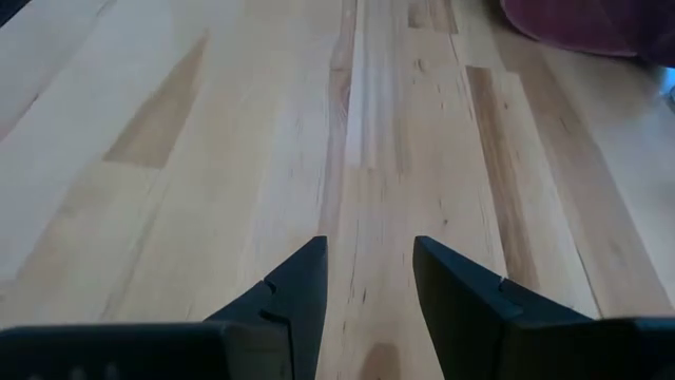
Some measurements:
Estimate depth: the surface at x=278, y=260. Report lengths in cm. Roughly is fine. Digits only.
16

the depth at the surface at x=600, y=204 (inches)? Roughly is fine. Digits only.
8

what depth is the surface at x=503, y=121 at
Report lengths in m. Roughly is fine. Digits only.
0.24

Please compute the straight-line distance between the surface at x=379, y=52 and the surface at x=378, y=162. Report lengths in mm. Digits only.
112

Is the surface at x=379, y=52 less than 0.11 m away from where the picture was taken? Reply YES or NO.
NO.

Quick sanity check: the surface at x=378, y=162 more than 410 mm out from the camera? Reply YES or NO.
NO.

